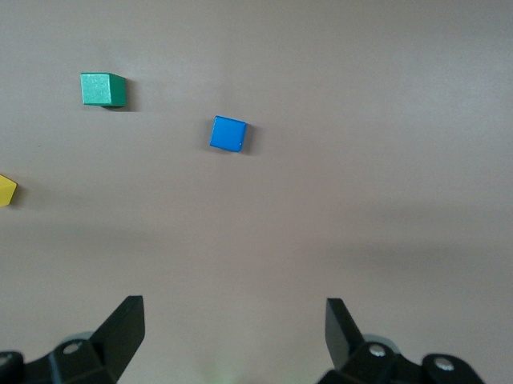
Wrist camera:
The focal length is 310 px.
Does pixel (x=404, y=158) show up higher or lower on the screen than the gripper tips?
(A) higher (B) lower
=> A
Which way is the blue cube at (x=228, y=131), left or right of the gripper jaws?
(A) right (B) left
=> B
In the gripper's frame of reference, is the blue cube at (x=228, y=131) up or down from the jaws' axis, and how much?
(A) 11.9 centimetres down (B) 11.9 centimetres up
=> B
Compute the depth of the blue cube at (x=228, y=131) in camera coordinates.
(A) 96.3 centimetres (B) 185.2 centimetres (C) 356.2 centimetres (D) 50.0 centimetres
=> D
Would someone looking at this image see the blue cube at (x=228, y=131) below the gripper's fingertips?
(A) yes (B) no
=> B
